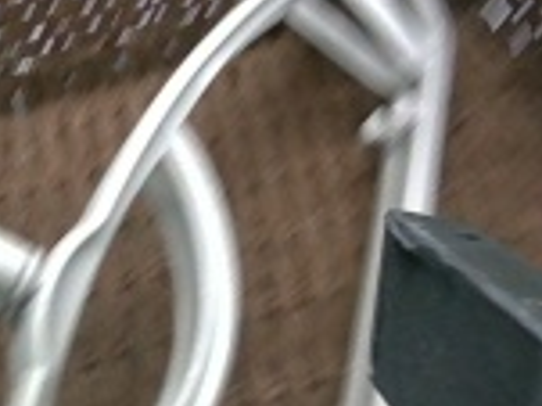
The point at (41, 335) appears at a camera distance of 7.5in.
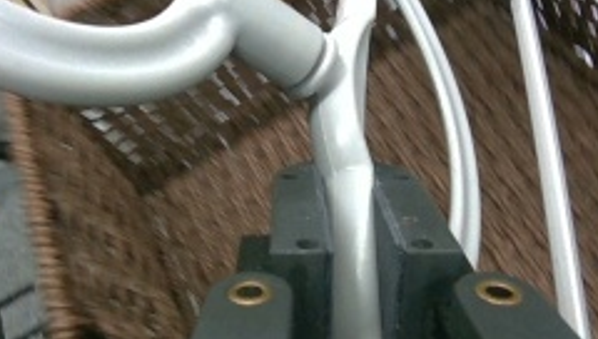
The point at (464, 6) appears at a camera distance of 13.3in.
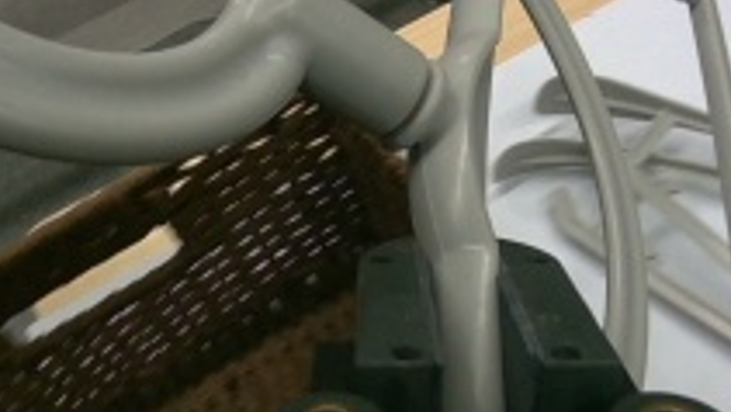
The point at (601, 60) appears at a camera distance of 17.9in.
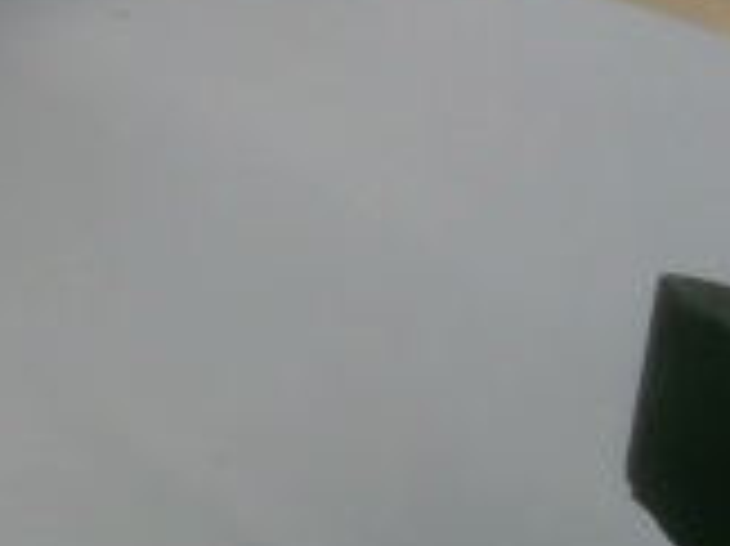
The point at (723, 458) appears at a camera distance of 3.8in.
